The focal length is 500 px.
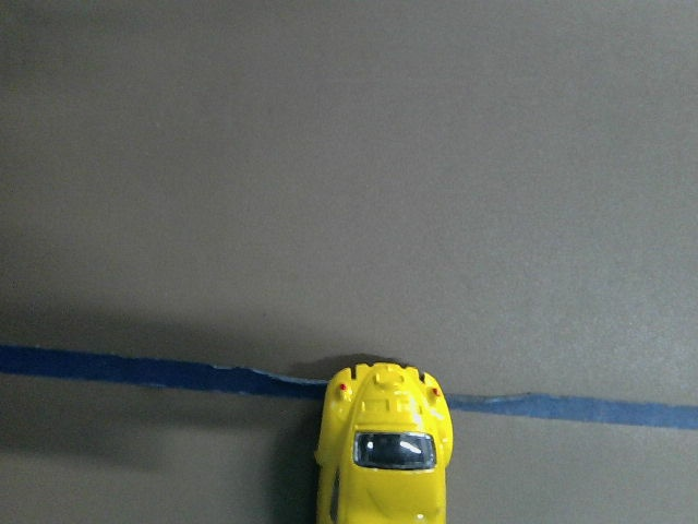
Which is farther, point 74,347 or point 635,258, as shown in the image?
point 635,258

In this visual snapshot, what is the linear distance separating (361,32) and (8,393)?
0.589ft

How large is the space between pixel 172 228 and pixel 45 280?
0.047 meters

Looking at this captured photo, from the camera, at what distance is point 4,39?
0.555ft

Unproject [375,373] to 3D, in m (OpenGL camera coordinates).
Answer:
(0.009, -0.039, -0.175)

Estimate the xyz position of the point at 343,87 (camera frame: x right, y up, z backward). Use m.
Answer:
(-0.003, 0.063, -0.184)

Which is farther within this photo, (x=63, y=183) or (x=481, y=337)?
(x=481, y=337)

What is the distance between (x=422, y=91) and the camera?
18.7 centimetres

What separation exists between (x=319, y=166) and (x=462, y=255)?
64mm

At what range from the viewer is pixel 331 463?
0.166 m

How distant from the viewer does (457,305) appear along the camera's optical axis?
0.194m

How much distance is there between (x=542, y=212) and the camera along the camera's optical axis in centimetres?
19.6

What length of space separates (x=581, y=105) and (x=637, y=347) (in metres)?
0.099

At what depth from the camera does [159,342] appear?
18.1 cm

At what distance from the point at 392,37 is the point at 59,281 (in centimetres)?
14.7

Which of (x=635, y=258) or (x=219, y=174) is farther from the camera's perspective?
(x=635, y=258)

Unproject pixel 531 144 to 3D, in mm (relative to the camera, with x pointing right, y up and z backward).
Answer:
(70, 44, -193)

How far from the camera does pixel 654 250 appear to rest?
0.202 metres

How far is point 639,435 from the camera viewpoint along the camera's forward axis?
206 mm

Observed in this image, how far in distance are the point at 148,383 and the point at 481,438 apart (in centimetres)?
12.7

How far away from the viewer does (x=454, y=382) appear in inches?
7.67
